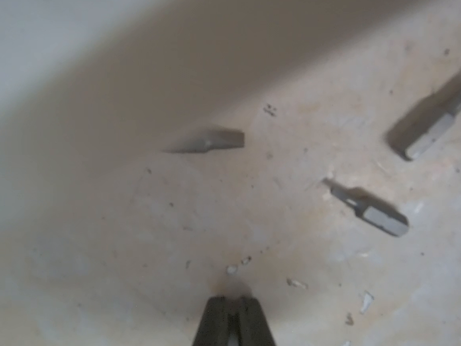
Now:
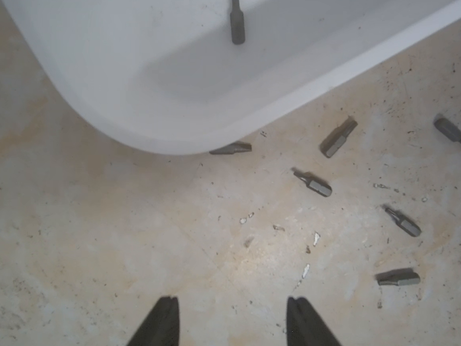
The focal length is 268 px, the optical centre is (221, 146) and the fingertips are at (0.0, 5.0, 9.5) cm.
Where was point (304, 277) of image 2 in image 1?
out of view
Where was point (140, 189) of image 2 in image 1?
[39, 213]
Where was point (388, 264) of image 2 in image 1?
out of view
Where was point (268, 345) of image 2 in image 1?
out of view
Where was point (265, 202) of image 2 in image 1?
[273, 241]
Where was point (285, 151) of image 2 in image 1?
[314, 145]
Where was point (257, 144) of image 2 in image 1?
[257, 132]
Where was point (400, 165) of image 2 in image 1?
out of view
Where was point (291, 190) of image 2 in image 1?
[324, 221]
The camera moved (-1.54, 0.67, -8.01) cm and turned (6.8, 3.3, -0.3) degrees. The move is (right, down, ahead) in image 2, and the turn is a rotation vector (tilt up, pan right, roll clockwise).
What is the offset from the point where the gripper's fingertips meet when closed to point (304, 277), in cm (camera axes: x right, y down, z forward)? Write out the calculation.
Match in image 1: out of view, so can't triangulate
Depth by eye ≈ 17.1 cm
Right of the camera ≈ 5.3 cm
Down from the camera ≈ 7.7 cm
Offset = (right, down, depth) - fingertips = (5.3, 7.7, 17.1) - (0.0, 5.0, 9.5) = (5.3, 2.7, 7.6) cm
Between the fingers? no
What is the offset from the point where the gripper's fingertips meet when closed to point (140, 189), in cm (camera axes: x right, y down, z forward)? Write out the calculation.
Match in image 1: (39, 213)
Lens distortion: small
Without the rotation = (39, 213) rotated by (-6.8, -3.3, 0.3) degrees = (7, 251)
Disparity in x = 7 - 140 = -133 px
Pixels from centre = 7 - 221 = -214 px
Depth = (focal length * move right - pixels from centre * move ahead) / disparity = (268 * (-1.54) - (-214) * (-8.01)) / (-133) = (-412.72 - 1714.14) / (-133) = -2126.86 / (-133) = 16.0 cm
Right of the camera ≈ -4.8 cm
Down from the camera ≈ 2.3 cm
Offset = (right, down, depth) - fingertips = (-4.8, 2.3, 16.0) - (0.0, 5.0, 9.5) = (-4.8, -2.7, 6.5) cm
Between the fingers? no
